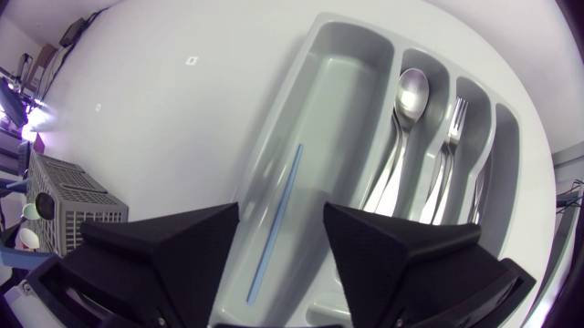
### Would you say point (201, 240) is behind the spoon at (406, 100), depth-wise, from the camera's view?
no

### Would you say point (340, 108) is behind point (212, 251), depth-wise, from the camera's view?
yes

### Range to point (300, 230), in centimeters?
18.8

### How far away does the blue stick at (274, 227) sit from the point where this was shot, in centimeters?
19.1

